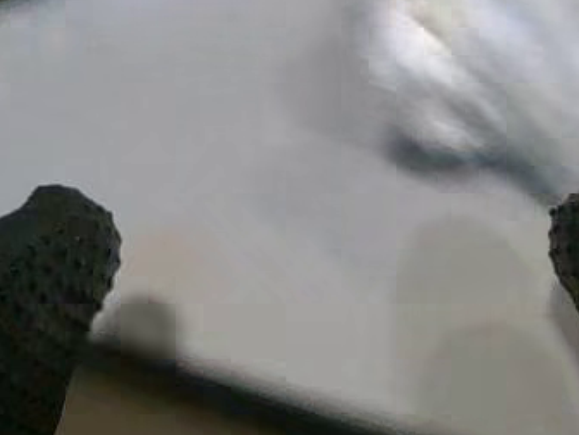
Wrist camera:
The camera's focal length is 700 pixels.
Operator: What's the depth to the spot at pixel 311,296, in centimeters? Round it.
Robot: 14
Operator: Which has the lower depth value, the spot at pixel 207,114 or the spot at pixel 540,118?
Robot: spot at pixel 540,118
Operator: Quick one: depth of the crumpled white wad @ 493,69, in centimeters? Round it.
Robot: 14
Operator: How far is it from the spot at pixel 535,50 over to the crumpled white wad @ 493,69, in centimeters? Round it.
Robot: 1
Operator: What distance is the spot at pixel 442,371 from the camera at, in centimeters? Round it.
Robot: 13
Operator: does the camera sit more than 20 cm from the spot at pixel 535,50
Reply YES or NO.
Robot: NO
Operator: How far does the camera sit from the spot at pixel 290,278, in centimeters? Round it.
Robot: 14
